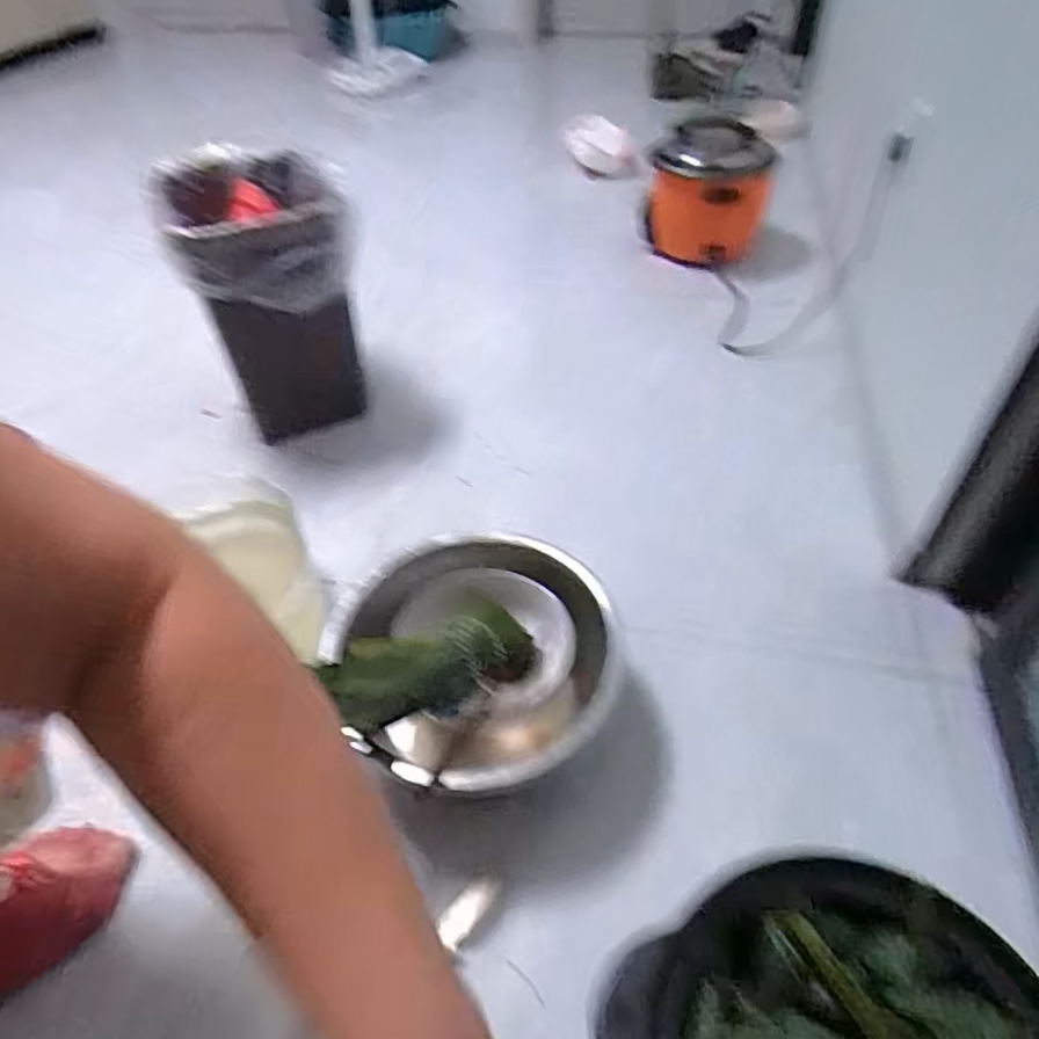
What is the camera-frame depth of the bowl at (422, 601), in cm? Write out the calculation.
Edges: (332, 656), (622, 658)
True size across the view ~ 27.4 cm
Size in the image = sqrt((622 - 332)**2 + (658 - 656)**2) = 290 px
Focal length ~ 700 px
Distance from the camera = focal length * true size / size in the image = 700 * 27.4 / 290 = 66.1 cm
